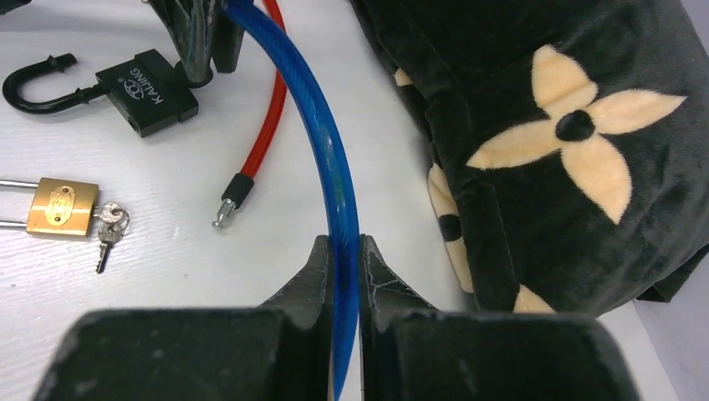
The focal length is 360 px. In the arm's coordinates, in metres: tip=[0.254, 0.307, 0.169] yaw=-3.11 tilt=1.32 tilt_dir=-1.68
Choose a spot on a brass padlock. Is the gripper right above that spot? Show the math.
Brass padlock: at (60, 216)
Spot straight below the gripper: (255, 293)
Error right in the image ≈ -0.131 m
Error up in the image ≈ 0.037 m
Image right, in the arm's axes = (cos(yaw), sin(yaw)) = (cos(-3.11), sin(-3.11)) = (-1.000, -0.032)
Image up, in the arm's axes = (-sin(yaw), cos(yaw)) = (0.032, -1.000)
Move = error right × image right + error up × image up = -0.131 × (-1.000, -0.032) + 0.037 × (0.032, -1.000) = (0.132, -0.033) m
New position = tip + move = (0.254, 0.307) + (0.132, -0.033) = (0.386, 0.274) m
Distance to move = √(0.132² + (-0.033)²) = 0.136 m
Lined up (within 0.02 m)? 0.136 ≥ 0.02, so no
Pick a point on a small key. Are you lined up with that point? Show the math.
Small key: at (109, 230)
Spot straight below the gripper: (255, 293)
Error right in the image ≈ -0.104 m
Error up in the image ≈ 0.034 m
Image right, in the arm's axes = (cos(yaw), sin(yaw)) = (cos(-3.11), sin(-3.11)) = (-1.000, -0.032)
Image up, in the arm's axes = (-sin(yaw), cos(yaw)) = (0.032, -1.000)
Move = error right × image right + error up × image up = -0.104 × (-1.000, -0.032) + 0.034 × (0.032, -1.000) = (0.105, -0.031) m
New position = tip + move = (0.254, 0.307) + (0.105, -0.031) = (0.359, 0.276) m
Distance to move = √(0.105² + (-0.031)²) = 0.109 m
Lined up (within 0.02 m)? 0.109 ≥ 0.02, so no
